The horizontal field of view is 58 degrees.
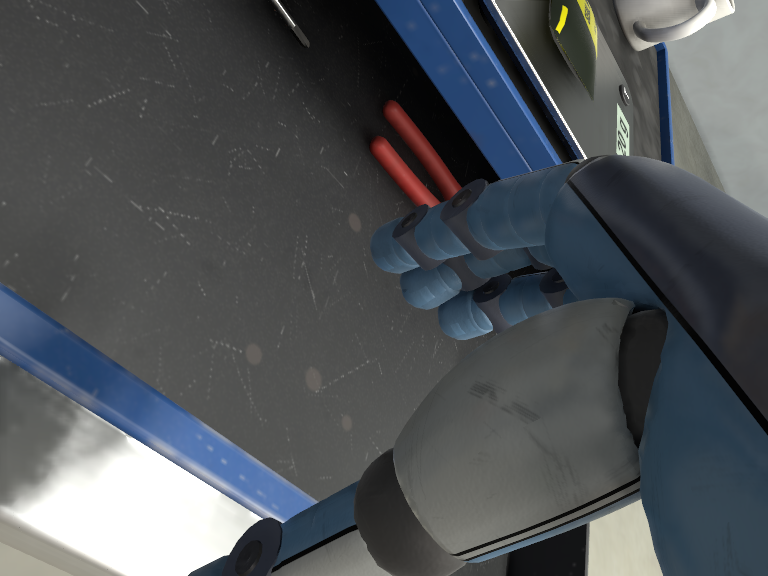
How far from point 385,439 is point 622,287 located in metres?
0.339

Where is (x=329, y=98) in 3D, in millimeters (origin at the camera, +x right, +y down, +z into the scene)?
(-36, -124, 452)

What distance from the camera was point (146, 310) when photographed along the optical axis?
11.92 inches

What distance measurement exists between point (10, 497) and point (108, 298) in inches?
5.15

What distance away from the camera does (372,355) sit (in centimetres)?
42.3

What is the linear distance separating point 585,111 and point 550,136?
0.036m

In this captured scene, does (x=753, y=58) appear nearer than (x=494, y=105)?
No

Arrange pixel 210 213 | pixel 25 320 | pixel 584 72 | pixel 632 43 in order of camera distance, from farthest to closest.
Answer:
pixel 632 43 > pixel 584 72 > pixel 210 213 > pixel 25 320

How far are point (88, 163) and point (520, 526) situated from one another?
10.63 inches

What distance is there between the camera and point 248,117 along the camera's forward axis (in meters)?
0.385

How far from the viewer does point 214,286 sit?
33.7 centimetres

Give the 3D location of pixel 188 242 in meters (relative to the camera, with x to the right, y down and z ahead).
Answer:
(-0.093, -0.022, 0.330)

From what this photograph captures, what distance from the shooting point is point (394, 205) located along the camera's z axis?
484 mm

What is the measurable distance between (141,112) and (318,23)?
17.9 centimetres

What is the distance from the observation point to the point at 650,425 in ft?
0.237

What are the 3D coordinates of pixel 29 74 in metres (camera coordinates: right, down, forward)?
(-0.146, -0.088, 0.285)

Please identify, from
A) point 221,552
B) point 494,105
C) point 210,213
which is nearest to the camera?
point 221,552

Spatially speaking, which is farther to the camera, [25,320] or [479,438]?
[25,320]

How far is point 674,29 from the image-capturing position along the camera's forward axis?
64.1 centimetres

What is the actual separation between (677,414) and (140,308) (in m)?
0.269

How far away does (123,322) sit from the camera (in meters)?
0.292

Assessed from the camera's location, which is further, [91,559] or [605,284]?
[91,559]

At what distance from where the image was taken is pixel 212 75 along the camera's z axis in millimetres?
370
